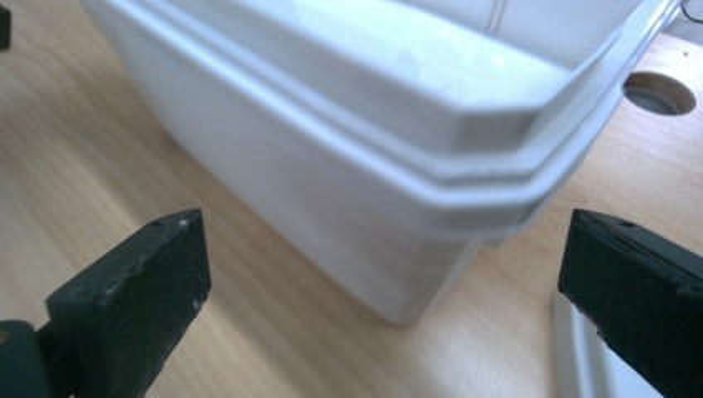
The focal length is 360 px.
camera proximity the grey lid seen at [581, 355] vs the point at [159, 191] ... the grey lid seen at [581, 355]
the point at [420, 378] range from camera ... 6.4 inches
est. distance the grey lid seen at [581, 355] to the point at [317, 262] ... 5.1 inches
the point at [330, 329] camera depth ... 7.0 inches
